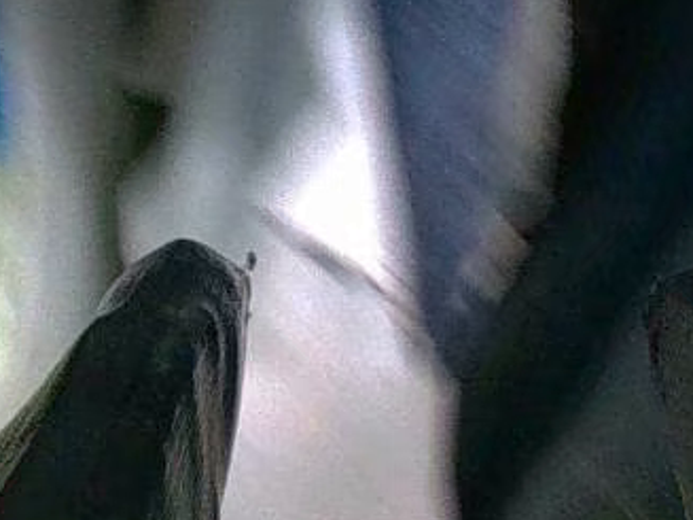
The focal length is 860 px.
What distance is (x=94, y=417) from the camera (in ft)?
0.219

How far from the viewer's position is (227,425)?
9.0cm

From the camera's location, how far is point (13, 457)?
65 mm

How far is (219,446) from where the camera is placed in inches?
3.30

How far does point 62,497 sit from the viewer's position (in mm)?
61

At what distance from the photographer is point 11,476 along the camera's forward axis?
63 millimetres

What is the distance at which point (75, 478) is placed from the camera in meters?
0.062

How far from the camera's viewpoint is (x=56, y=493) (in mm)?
61
